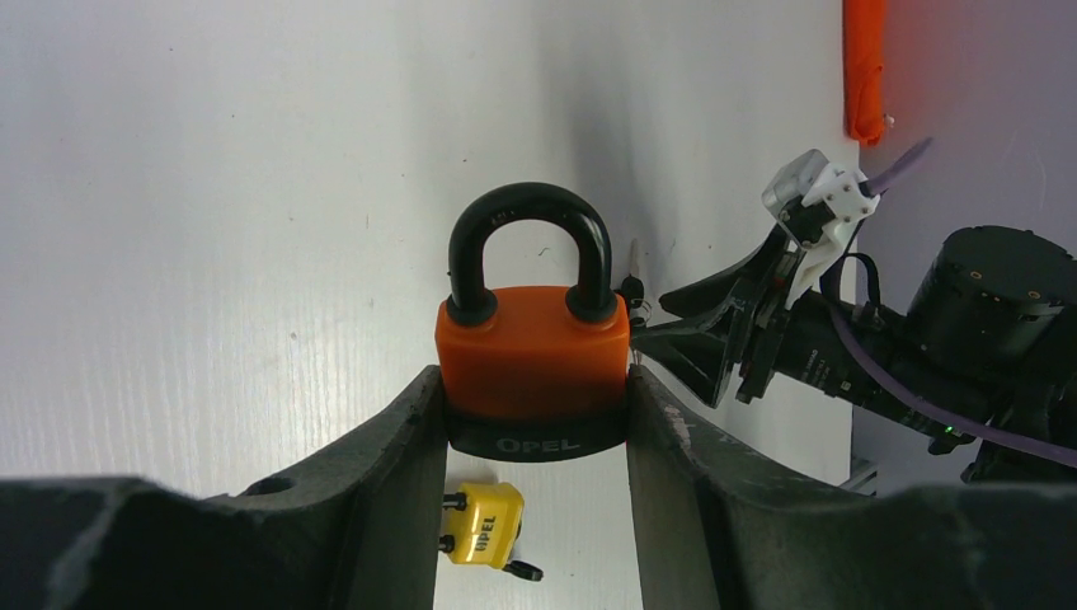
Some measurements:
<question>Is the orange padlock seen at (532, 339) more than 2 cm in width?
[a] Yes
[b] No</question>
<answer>a</answer>
